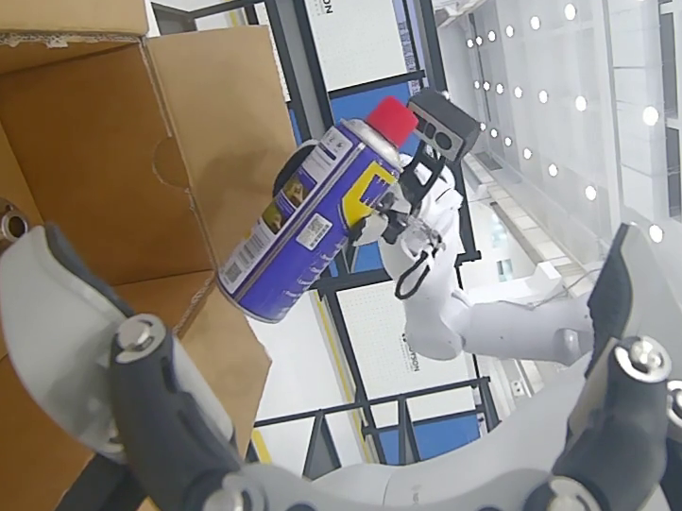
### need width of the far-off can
2.4 in

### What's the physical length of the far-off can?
7.6 in

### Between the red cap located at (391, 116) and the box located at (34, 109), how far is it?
12.7 in

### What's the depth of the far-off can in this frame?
12.7 in

